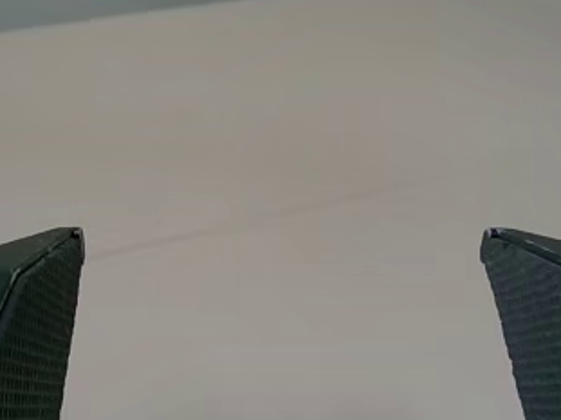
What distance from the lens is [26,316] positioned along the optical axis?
0.245ft

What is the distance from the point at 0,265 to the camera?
0.256 ft

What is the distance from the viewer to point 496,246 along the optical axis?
0.344 feet

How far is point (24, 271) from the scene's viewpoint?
0.255ft

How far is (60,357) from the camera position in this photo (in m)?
0.088
